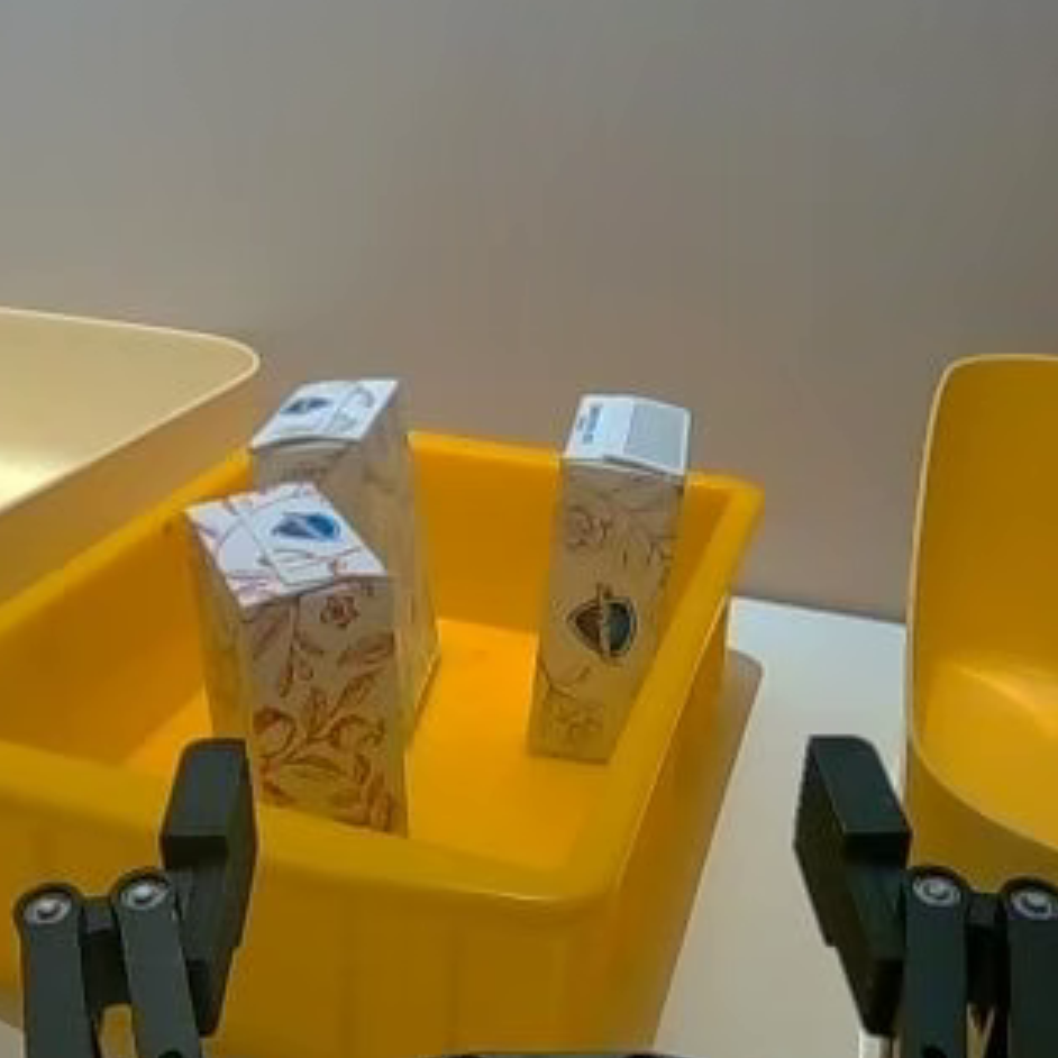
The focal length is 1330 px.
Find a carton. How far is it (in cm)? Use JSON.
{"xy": [625, 463], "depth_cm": 37.1}
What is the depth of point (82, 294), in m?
0.602
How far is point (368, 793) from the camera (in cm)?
32.6
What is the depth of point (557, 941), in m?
0.252
